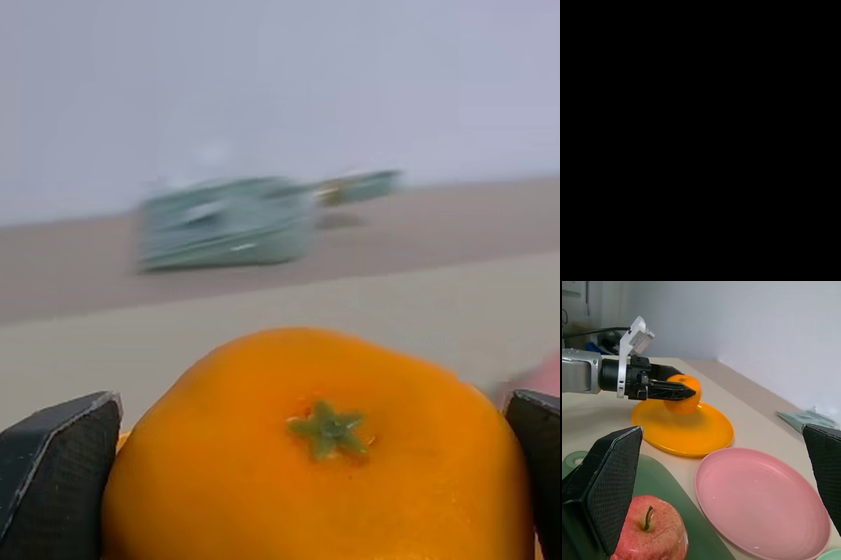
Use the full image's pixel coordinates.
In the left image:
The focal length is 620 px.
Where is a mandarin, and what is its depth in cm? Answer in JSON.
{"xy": [321, 529], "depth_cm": 7.3}
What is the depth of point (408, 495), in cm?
7.7
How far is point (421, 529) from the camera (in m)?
0.074
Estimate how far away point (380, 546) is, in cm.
7.2
